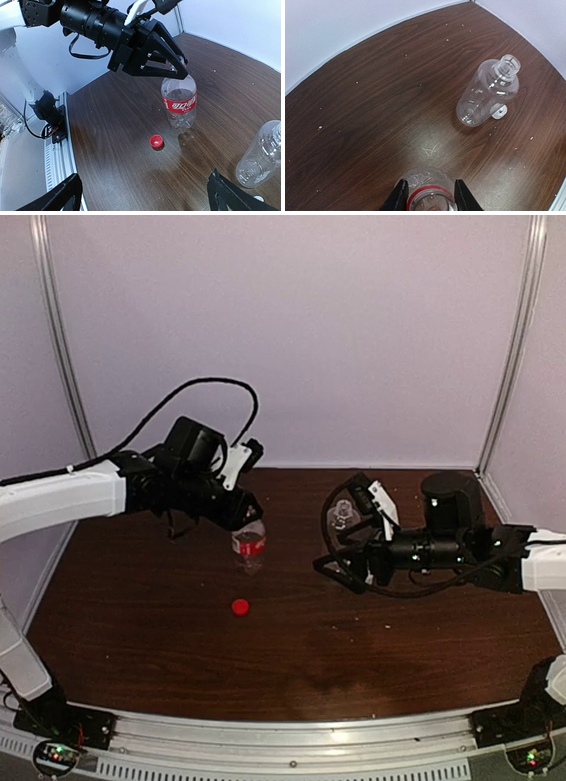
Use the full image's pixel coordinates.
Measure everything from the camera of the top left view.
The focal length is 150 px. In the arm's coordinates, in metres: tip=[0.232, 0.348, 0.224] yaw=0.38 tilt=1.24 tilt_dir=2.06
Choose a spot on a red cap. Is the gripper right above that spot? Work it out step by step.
Red cap: at (156, 141)
Spot straight below the gripper: (178, 209)
Error right in the picture ~ -0.032 m
Error up in the picture ~ 0.156 m
Picture right, in the arm's axes = (cos(yaw), sin(yaw)) = (cos(0.38), sin(0.38)) = (0.929, 0.371)
Picture up, in the arm's axes = (-sin(yaw), cos(yaw)) = (-0.371, 0.929)
Move = error right * picture right + error up * picture up = -0.032 * (0.929, 0.371) + 0.156 * (-0.371, 0.929) = (-0.088, 0.133) m
New position = tip + move = (0.232, 0.348) + (-0.088, 0.133) = (0.144, 0.481) m
Length of the move = sqrt((-0.088)**2 + 0.133**2) = 0.159 m
Lined up (within 0.02 m)? 0.159 >= 0.02, so no
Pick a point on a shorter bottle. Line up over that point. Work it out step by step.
Shorter bottle: at (179, 103)
Spot straight below the gripper: (178, 209)
Error right in the picture ~ 0.037 m
Error up in the picture ~ 0.148 m
Picture right, in the arm's axes = (cos(yaw), sin(yaw)) = (cos(0.38), sin(0.38)) = (0.929, 0.371)
Picture up, in the arm's axes = (-sin(yaw), cos(yaw)) = (-0.371, 0.929)
Move = error right * picture right + error up * picture up = 0.037 * (0.929, 0.371) + 0.148 * (-0.371, 0.929) = (-0.021, 0.151) m
New position = tip + move = (0.232, 0.348) + (-0.021, 0.151) = (0.211, 0.499) m
Length of the move = sqrt((-0.021)**2 + 0.151**2) = 0.152 m
Already lined up (within 0.02 m)? 0.152 >= 0.02, so no
